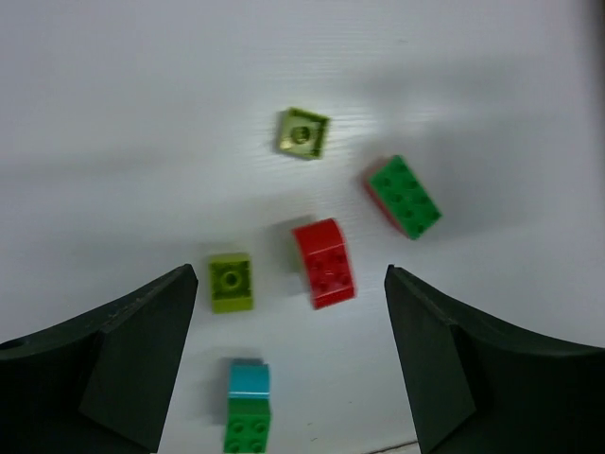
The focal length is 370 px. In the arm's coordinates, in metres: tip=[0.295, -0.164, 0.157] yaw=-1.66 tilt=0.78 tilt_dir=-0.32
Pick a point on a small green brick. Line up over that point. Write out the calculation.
Small green brick: at (395, 184)
Spot straight below the gripper: (253, 229)
Error right in the image ≈ 0.105 m
Error up in the image ≈ 0.034 m
Image right, in the arm's axes = (cos(yaw), sin(yaw)) = (cos(-1.66), sin(-1.66)) = (-0.089, -0.996)
Image up, in the arm's axes = (-sin(yaw), cos(yaw)) = (0.996, -0.089)
Move = error right × image right + error up × image up = 0.105 × (-0.089, -0.996) + 0.034 × (0.996, -0.089) = (0.025, -0.108) m
New position = tip + move = (0.295, -0.164) + (0.025, -0.108) = (0.320, -0.272) m
Distance to move = √(0.025² + (-0.108)²) = 0.111 m
Lined up before moving (within 0.02 m)? 0.111 ≥ 0.02, so no
